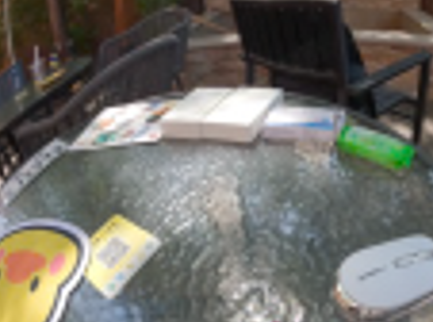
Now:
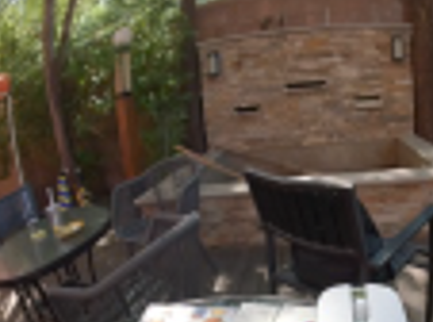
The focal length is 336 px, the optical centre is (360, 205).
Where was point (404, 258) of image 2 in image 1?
[388, 102]
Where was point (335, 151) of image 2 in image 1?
hidden
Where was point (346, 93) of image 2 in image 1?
out of view
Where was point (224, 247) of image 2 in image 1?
hidden
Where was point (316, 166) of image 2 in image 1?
hidden
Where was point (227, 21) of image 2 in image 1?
out of view
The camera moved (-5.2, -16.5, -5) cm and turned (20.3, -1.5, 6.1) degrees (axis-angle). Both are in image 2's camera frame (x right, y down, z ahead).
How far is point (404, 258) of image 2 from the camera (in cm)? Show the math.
Match in image 1: (388, 102)
Lens distortion: too large to triangulate
Estimated depth: about 134.7 cm
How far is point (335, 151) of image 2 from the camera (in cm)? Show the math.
Match in image 1: hidden, so can't triangulate
Estimated depth: about 400.1 cm
